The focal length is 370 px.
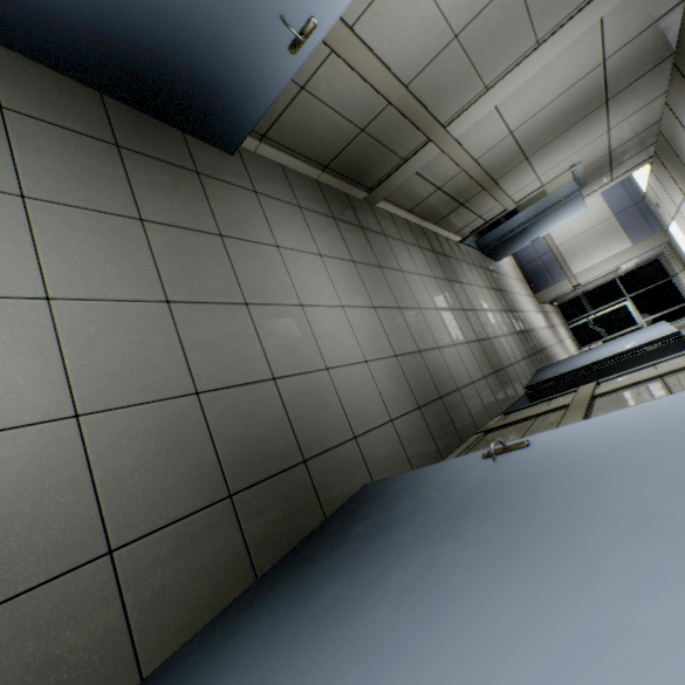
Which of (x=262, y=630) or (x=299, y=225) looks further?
(x=299, y=225)

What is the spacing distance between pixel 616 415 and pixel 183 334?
1966 mm

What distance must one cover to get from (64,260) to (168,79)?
1.34 m

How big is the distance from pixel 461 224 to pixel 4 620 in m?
6.83

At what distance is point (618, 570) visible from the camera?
0.72 m

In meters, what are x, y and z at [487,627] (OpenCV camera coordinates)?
(0.29, 0.56, 0.74)

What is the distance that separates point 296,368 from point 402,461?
1.09 m

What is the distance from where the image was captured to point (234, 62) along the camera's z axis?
2245 mm

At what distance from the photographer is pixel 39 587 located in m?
1.13

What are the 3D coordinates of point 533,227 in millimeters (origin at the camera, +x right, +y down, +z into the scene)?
(3969, -2386, 7829)

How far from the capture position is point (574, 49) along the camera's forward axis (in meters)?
3.58

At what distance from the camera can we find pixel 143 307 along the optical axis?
1.79 m

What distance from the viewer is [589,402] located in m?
2.92

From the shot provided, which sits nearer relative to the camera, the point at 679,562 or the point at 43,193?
the point at 679,562

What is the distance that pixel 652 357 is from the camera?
495 centimetres

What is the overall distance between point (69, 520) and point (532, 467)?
1.63 m

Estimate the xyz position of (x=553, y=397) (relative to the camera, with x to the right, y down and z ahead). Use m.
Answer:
(2.35, 0.61, 4.18)

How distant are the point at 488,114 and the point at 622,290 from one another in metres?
11.8

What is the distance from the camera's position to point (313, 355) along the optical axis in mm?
2557

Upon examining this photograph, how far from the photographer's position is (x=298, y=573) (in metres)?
1.44

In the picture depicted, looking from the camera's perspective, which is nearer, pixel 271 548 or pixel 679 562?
pixel 679 562

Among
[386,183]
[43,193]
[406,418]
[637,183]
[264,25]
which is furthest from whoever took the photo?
[637,183]

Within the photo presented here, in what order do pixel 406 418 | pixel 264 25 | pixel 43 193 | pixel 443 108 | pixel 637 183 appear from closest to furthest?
1. pixel 43 193
2. pixel 264 25
3. pixel 406 418
4. pixel 443 108
5. pixel 637 183
